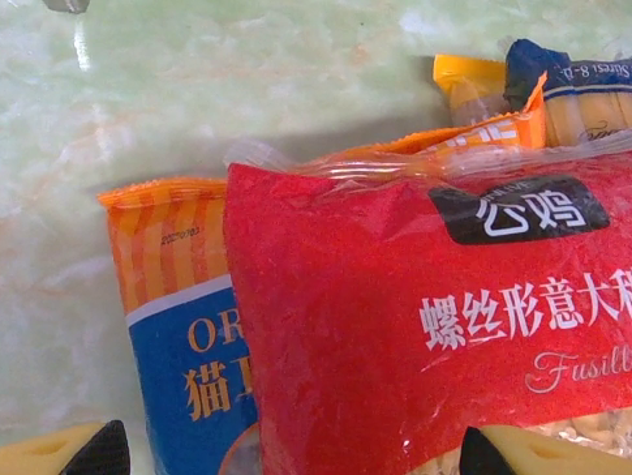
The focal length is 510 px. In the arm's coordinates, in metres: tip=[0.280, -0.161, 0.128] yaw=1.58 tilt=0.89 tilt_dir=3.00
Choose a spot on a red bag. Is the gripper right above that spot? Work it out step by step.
Red bag: at (416, 309)
Where the gripper would land: (269, 427)
Offset right in the picture ~ 0.034 m
Offset up in the picture ~ 0.028 m
Picture right, in the arm's axes = (cos(yaw), sin(yaw)) = (cos(1.58), sin(1.58)) = (-0.009, 1.000)
Picture up, in the arm's axes = (-sin(yaw), cos(yaw)) = (-1.000, -0.009)
Move = offset right * picture right + offset up * picture up = 0.034 * (-0.009, 1.000) + 0.028 * (-1.000, -0.009) = (-0.028, 0.034) m
Target = tip + move = (0.280, -0.161) + (-0.028, 0.034) = (0.252, -0.127) m
Length of the move = sqrt((-0.028)**2 + 0.034**2) = 0.044 m
Lined up (within 0.02 m)? 0.044 >= 0.02, so no
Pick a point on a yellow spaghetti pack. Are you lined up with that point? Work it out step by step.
Yellow spaghetti pack: at (596, 98)
Where the gripper would land: (269, 427)
Offset right in the picture ~ 0.135 m
Offset up in the picture ~ 0.133 m
Picture right, in the arm's axes = (cos(yaw), sin(yaw)) = (cos(1.58), sin(1.58)) = (-0.009, 1.000)
Picture up, in the arm's axes = (-sin(yaw), cos(yaw)) = (-1.000, -0.009)
Move = offset right * picture right + offset up * picture up = 0.135 * (-0.009, 1.000) + 0.133 * (-1.000, -0.009) = (-0.134, 0.134) m
Target = tip + move = (0.280, -0.161) + (-0.134, 0.134) = (0.146, -0.027) m
Length of the move = sqrt((-0.134)**2 + 0.134**2) = 0.190 m
Lined up (within 0.02 m)? 0.190 >= 0.02, so no
